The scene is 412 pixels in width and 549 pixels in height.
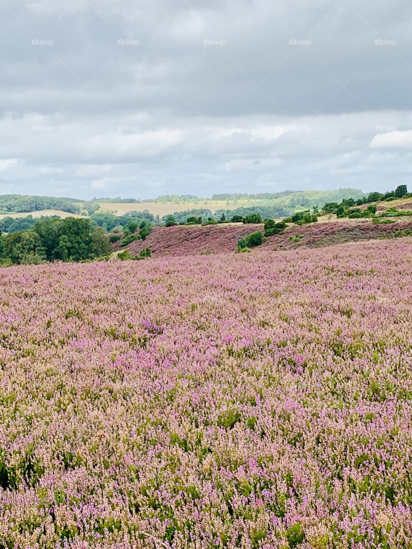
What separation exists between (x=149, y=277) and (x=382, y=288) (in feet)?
21.6

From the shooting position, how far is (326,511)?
279 centimetres

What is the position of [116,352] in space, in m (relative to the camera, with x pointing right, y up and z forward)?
(-1.50, -1.31, 5.73)

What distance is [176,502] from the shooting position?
3.02 meters

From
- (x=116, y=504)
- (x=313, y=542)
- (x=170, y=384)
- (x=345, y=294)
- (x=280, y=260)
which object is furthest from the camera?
(x=280, y=260)

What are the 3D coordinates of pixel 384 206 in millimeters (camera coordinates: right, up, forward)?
(34667, 13193, 66188)

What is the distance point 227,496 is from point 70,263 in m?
12.6

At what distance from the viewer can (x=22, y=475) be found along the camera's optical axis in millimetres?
3430

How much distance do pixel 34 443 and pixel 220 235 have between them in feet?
205

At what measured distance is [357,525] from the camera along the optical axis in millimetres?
2645

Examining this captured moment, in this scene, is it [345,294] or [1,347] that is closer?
[1,347]

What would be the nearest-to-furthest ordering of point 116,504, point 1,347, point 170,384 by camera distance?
point 116,504
point 170,384
point 1,347

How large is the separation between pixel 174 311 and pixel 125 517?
485 cm

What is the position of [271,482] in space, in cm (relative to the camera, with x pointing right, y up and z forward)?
(61, -194, 319)

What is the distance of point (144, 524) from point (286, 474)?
4.32ft

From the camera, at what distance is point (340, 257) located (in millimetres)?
13539

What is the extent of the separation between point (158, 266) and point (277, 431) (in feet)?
31.2

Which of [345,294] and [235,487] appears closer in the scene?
[235,487]

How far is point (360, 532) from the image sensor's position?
257 cm

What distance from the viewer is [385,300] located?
7582 mm

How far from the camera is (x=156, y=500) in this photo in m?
3.08

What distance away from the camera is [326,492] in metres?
2.96

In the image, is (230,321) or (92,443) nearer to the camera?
(92,443)
